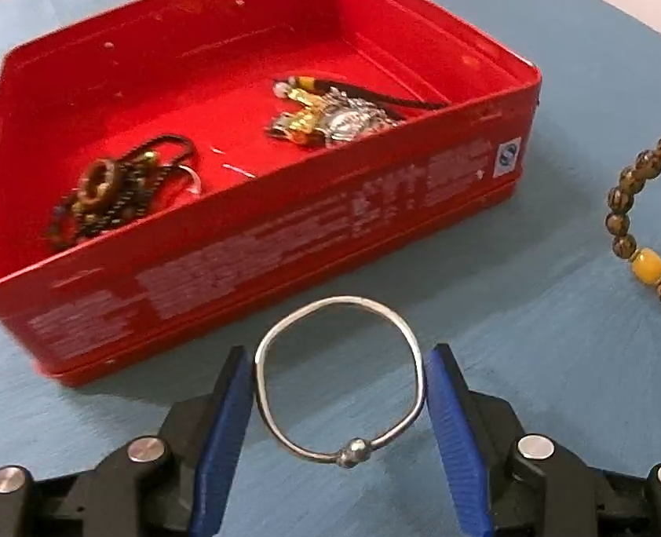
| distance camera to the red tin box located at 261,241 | 16.6 cm |
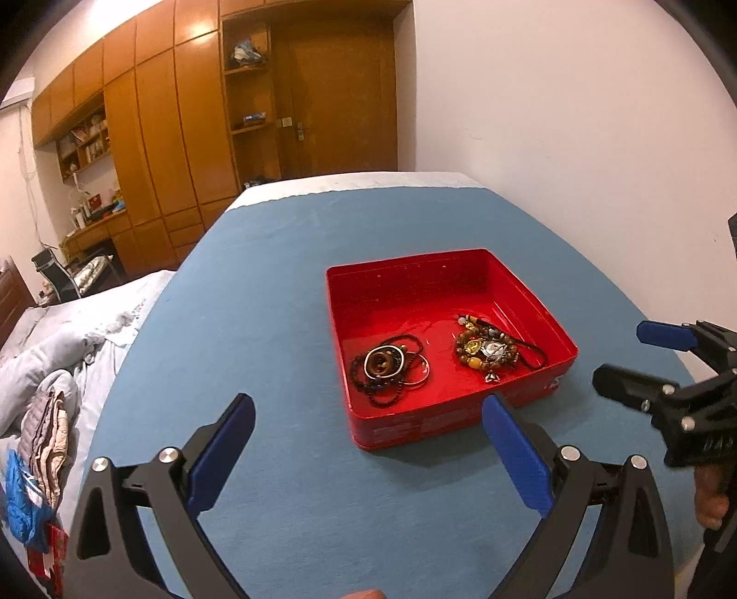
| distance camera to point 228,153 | 160.7 cm |
